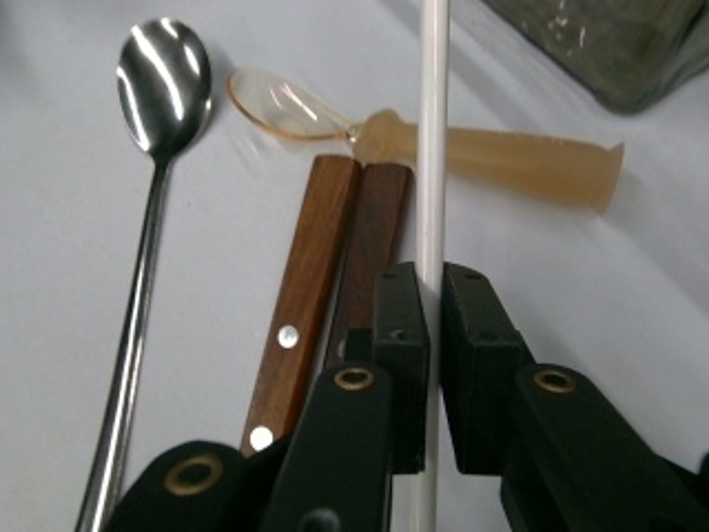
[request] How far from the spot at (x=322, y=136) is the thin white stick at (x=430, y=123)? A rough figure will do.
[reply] ~8 centimeters
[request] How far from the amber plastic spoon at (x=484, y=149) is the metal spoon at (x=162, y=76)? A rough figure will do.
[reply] ~12 centimeters
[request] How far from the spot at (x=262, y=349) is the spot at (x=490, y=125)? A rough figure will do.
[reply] ~10 centimeters
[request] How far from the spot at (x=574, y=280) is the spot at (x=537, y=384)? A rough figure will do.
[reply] ~8 centimeters
